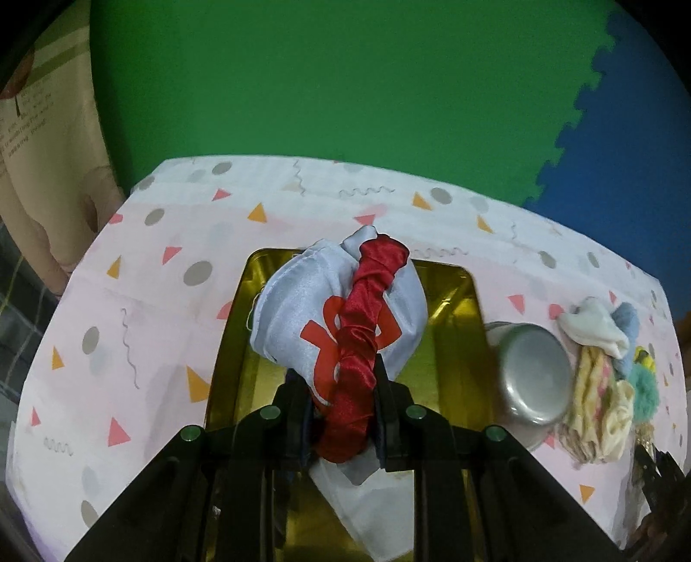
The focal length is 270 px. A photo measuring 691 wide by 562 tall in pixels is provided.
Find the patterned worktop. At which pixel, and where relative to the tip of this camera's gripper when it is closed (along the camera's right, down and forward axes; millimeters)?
(173, 303), offset (-160, -25, 82)

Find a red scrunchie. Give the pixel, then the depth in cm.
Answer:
(359, 350), 10.3 cm

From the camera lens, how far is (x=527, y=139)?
0.845 ft

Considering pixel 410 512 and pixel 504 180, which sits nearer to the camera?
pixel 410 512

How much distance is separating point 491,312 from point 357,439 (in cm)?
20.4

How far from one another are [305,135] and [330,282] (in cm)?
30.4

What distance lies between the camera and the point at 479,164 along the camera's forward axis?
0.309 m

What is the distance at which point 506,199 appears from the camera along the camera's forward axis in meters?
0.342

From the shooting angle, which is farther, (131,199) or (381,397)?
(131,199)

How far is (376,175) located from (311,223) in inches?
5.02

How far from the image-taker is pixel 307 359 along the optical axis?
10.3 centimetres

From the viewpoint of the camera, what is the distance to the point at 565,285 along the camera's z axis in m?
0.260

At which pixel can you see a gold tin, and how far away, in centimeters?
(458,311), 20.5 centimeters

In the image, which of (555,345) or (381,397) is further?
(555,345)

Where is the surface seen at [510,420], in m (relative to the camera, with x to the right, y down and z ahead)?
(0.121, 0.093, 0.150)

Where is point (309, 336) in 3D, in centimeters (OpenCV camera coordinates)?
(-1.4, 1.8, 10.6)

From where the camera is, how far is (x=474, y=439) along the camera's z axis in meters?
0.069

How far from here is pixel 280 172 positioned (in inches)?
12.86

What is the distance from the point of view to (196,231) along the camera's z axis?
26.2cm

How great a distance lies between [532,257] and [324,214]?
0.267 meters
